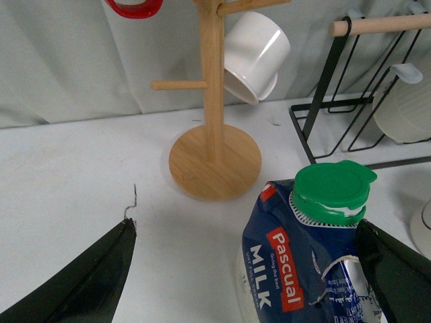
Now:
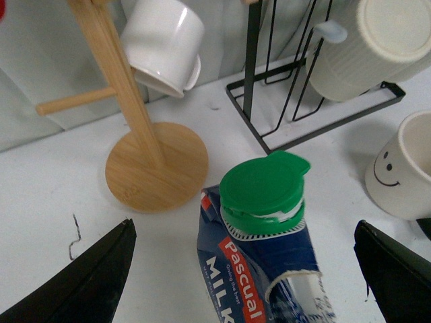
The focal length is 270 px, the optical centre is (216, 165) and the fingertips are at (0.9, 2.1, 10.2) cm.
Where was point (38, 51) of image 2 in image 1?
[150, 43]
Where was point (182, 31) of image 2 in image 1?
[271, 48]
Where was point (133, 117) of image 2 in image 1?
[212, 111]
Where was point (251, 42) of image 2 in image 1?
[328, 70]
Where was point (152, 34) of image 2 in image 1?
[247, 46]
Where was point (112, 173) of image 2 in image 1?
[174, 158]
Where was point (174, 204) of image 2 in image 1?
[222, 197]
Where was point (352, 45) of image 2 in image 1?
[425, 88]
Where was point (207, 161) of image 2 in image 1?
[260, 167]
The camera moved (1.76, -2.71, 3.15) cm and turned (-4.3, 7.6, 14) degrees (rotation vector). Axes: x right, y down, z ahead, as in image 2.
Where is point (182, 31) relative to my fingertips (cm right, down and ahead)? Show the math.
Match in image 1: (271, 48)
Lens distortion: small, but there's too little parallax to triangulate reliably
Depth by eye ≈ 22.6 cm
Right of the camera = (x - centre x) · depth / focal length = (182 - 216) · 22.6 / 270 = -2.8 cm
Down from the camera = (y - centre y) · depth / focal length = (31 - 165) · 22.6 / 270 = -11.2 cm
Offset = (right, down, depth) - fingertips = (-2.8, -11.2, 22.6) - (0.9, 2.1, 10.2) = (-3.7, -13.3, 12.4) cm
Between the fingers? no
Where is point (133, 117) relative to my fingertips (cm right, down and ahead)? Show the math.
Match in image 1: (212, 111)
Lens distortion: small
With the camera's turn undone = (212, 111) rotated by (4.3, -7.6, -14) degrees = (160, 96)
Disparity in x = 160 - 133 = 27 px
Pixels from centre = 160 - 216 = -56 px
Depth = (focal length · move right - pixels from centre · move ahead) / disparity = (270 · 1.76 - (-56) · 3.15) / 27 = (475.2 - (-176.4)) / 27 = 651.6 / 27 = 24.1 cm
Right of the camera = (x - centre x) · depth / focal length = (133 - 216) · 24.1 / 270 = -7.4 cm
Down from the camera = (y - centre y) · depth / focal length = (117 - 165) · 24.1 / 270 = -4.3 cm
Offset = (right, down, depth) - fingertips = (-7.4, -4.3, 24.1) - (0.9, 2.1, 10.2) = (-8.3, -6.4, 13.9) cm
Between the fingers? no
